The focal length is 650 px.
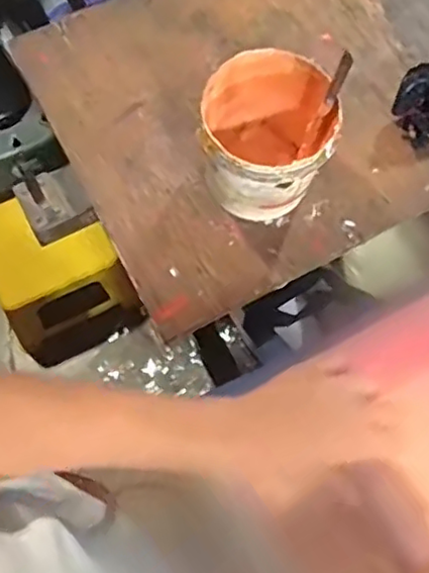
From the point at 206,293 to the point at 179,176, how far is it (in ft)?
0.453

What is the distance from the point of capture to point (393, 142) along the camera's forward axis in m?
0.704

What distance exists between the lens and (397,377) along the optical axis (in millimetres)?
609

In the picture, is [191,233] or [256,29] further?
[256,29]

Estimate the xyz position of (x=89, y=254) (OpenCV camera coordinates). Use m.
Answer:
(-0.256, -0.069, 1.308)

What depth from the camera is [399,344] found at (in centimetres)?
61.7

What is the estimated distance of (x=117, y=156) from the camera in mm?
679

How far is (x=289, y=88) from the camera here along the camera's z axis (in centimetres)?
63.6

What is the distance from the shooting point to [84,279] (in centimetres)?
130.4

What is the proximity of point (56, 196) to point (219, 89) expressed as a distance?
0.210 m

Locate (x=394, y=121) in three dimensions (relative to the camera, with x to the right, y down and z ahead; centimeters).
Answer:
(19.9, -18.4, 71.1)

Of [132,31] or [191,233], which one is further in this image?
[132,31]

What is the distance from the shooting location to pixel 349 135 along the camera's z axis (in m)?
0.701

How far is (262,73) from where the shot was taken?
0.606 metres

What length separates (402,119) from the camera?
70.8cm

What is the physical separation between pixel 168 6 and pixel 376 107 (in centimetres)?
27.6

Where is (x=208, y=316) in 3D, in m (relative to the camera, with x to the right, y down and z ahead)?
(-0.006, 0.028, 0.632)

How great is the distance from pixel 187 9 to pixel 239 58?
22.1cm

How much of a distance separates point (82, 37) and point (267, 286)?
36.5 centimetres

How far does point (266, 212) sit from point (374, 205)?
0.123 m

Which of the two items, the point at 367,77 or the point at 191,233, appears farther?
the point at 367,77
